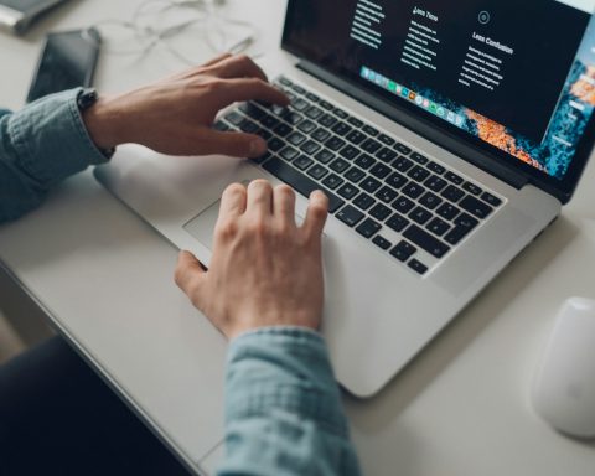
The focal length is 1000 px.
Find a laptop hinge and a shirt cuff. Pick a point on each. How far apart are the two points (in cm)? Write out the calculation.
Laptop hinge: pixel (420, 127), depth ≈ 95.5 cm
Shirt cuff: pixel (283, 377), depth ≈ 73.7 cm
Gap across the image ≈ 24.5 cm
Depth gap = 95.5 − 73.7 = 21.8 cm
Distance = √(gap across the image² + depth gap²) = √(24.5² + 21.8²) = 32.8 cm
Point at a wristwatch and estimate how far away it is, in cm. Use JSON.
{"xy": [86, 104], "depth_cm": 93.3}
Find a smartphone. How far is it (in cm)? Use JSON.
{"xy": [66, 62], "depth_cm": 105.6}
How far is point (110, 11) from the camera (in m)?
1.15
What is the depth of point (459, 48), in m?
0.90
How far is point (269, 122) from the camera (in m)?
0.97
